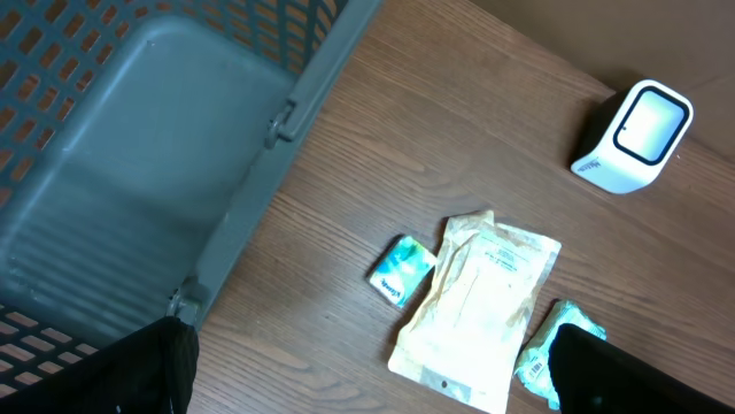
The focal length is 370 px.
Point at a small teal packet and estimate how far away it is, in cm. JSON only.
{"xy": [400, 273], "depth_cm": 43.7}
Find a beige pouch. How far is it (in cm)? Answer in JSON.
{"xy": [480, 305], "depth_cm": 44.0}
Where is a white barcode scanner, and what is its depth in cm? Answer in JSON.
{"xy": [634, 136], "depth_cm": 46.1}
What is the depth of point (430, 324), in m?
0.434
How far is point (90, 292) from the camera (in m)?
0.390
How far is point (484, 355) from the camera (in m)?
0.439
